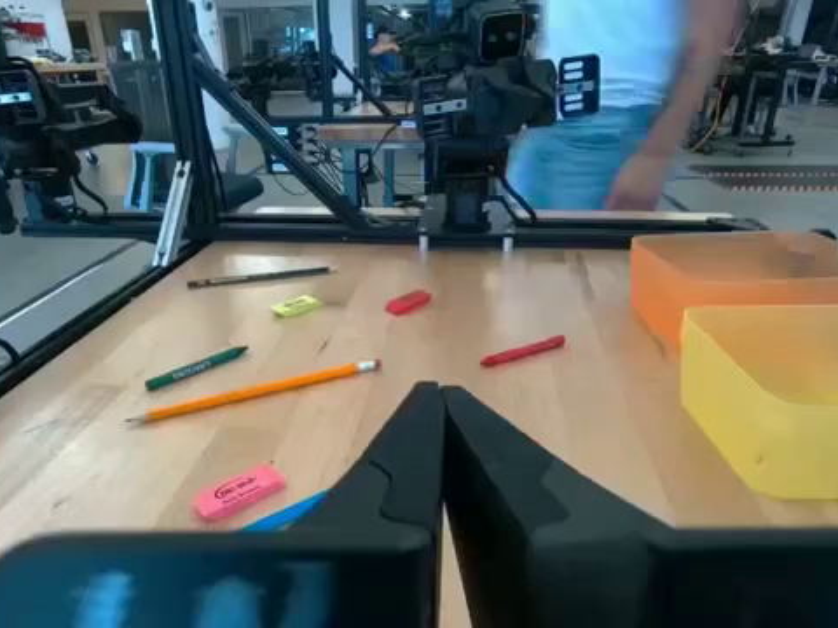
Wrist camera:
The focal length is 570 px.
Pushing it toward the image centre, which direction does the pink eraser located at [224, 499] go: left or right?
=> Right.
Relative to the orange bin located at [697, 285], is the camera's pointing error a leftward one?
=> Yes.
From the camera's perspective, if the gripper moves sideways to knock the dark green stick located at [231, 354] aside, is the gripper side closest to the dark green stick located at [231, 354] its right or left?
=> Left.
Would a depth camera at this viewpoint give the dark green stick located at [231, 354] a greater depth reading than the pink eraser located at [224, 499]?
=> Yes.
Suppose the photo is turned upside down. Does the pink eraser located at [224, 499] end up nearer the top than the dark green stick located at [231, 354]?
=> Yes.
